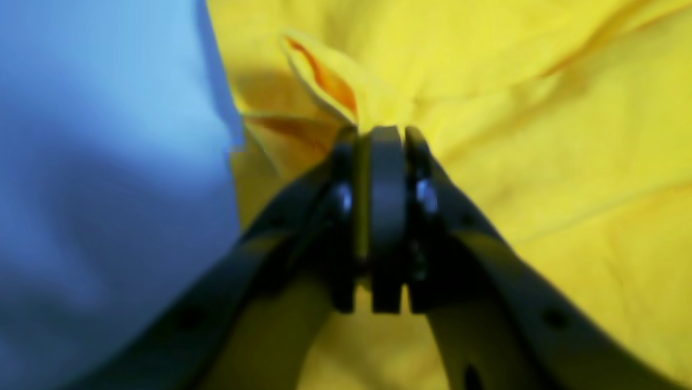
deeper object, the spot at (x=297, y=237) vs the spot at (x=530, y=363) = spot at (x=297, y=237)
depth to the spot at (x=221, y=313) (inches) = 2.6
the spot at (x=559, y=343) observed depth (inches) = 2.3
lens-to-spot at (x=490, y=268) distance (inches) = 2.8
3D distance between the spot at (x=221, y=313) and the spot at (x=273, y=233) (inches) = 0.8
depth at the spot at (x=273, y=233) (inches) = 3.3
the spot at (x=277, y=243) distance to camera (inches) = 3.1
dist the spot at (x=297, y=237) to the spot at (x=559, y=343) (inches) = 1.9
